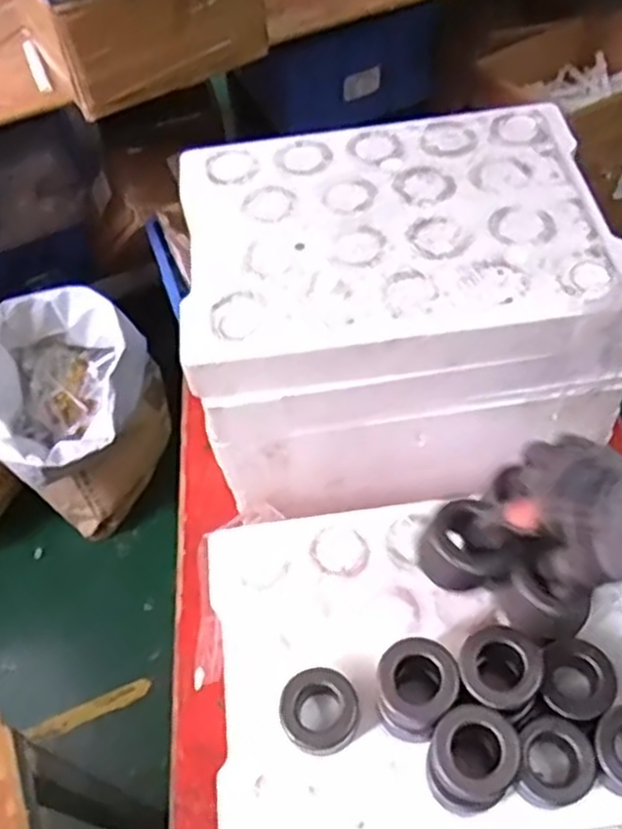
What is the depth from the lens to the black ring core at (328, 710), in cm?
61.5
